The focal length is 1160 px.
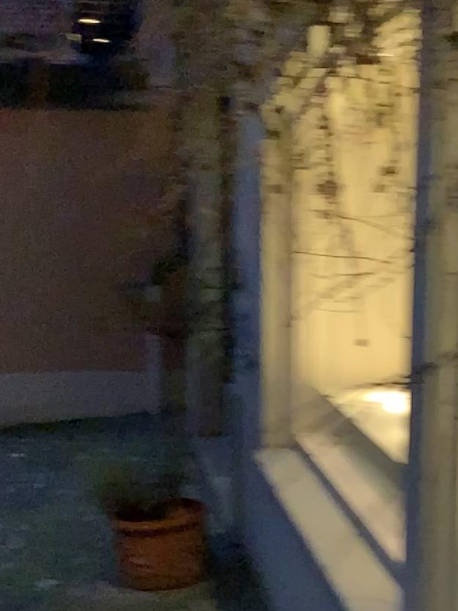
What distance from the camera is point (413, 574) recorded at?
7.44ft

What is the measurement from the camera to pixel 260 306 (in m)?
3.84

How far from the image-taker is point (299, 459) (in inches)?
138

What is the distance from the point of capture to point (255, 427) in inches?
156

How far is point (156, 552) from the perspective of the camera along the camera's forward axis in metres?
4.25

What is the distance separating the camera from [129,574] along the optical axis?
168 inches
